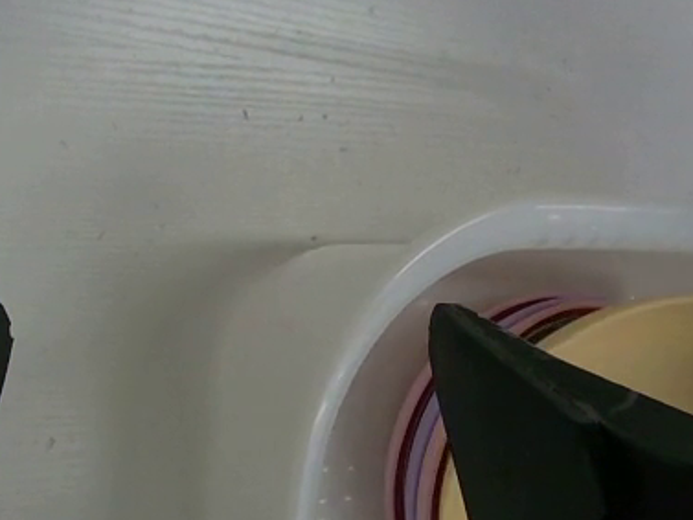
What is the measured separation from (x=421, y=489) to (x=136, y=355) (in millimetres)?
156

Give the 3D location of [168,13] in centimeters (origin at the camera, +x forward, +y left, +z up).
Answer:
(32.3, 8.3, 11.4)

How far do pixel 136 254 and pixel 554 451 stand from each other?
26.5 centimetres

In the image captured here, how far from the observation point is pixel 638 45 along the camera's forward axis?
18.21 inches

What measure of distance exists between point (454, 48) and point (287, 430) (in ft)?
0.828

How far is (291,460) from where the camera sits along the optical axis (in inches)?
8.96

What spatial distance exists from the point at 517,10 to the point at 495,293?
0.528 feet

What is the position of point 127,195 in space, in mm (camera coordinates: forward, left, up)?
(323, 101, 30)

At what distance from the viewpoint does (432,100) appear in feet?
1.301

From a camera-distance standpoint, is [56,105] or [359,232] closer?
[56,105]

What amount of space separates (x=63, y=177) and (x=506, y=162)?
0.810ft

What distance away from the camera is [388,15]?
37.8cm

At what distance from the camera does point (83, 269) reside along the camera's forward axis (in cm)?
31.8

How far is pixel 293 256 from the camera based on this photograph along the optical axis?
36.6 centimetres

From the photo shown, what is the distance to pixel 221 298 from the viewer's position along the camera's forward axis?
351mm

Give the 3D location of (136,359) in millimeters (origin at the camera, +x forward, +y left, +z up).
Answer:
(334, 100, -47)

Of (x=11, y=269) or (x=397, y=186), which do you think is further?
(x=397, y=186)

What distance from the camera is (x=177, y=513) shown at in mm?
353

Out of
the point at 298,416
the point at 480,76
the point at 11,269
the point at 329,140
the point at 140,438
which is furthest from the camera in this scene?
the point at 480,76

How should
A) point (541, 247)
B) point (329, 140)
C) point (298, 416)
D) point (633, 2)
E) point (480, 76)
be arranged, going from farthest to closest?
1. point (633, 2)
2. point (480, 76)
3. point (329, 140)
4. point (541, 247)
5. point (298, 416)

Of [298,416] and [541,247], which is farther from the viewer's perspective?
[541,247]

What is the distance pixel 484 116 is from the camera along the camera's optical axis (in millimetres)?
414

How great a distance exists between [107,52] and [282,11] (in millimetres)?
89
